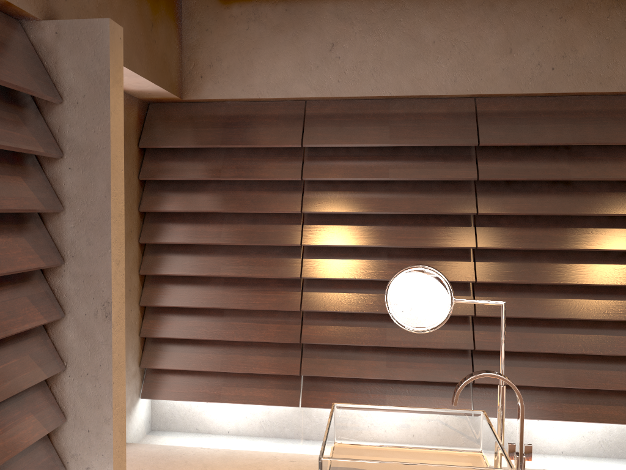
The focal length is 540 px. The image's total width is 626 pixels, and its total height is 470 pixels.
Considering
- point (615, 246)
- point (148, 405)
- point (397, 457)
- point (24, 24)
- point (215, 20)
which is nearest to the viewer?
point (397, 457)

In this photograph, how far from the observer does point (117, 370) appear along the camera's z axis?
1.96 meters

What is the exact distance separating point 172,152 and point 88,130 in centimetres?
139

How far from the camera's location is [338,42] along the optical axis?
312cm

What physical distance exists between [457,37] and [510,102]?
47 cm

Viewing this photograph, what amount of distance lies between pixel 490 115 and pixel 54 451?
265cm

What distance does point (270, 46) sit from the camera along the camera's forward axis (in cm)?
317

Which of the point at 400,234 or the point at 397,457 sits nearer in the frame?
the point at 397,457

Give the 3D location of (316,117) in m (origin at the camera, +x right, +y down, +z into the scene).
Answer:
(0.02, -0.69, 3.18)

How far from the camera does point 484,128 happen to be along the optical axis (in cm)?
301

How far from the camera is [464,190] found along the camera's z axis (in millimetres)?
3063

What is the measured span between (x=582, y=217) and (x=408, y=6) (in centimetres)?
153

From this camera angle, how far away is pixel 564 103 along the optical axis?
304 centimetres

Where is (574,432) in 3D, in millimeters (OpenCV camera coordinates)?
(1518, 1145, 3148)

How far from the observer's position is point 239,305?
3.19 metres

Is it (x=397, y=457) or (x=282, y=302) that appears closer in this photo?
(x=397, y=457)

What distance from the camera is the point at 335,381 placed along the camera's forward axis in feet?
10.5

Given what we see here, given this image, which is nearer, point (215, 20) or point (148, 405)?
point (215, 20)

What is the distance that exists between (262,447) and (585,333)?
1963 millimetres

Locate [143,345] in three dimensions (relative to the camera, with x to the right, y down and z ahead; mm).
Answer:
(-1044, 679, 3337)

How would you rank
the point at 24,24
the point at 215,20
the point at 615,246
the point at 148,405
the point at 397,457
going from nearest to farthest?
the point at 397,457 < the point at 24,24 < the point at 615,246 < the point at 215,20 < the point at 148,405

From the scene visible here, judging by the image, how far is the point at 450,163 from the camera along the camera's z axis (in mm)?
3044

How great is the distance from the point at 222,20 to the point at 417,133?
1327 millimetres
